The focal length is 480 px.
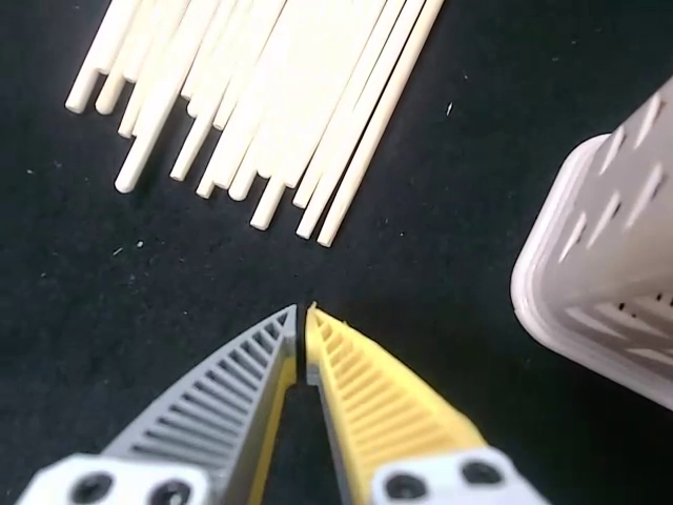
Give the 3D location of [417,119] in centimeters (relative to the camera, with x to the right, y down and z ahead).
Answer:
(3.2, -4.3, 16.3)

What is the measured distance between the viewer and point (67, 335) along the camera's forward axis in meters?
0.155

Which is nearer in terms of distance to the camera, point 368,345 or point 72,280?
point 368,345

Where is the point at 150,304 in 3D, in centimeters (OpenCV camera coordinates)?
(-5.6, 1.9, 15.5)

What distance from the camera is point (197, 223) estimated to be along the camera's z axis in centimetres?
16.0

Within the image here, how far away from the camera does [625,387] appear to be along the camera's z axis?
141mm

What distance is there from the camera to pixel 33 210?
0.539ft

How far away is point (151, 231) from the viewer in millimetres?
160

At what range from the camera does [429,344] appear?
147 millimetres

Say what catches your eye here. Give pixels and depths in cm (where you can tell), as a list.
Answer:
- basket (599,254)
- chopsticks (264,105): 16.5 cm

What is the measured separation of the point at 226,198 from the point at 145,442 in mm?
92

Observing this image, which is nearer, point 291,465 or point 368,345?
point 368,345

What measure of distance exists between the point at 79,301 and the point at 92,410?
0.114 feet

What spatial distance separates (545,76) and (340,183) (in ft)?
0.260

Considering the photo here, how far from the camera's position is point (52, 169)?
0.548ft

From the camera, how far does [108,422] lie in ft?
0.487

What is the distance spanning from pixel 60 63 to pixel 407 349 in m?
0.160
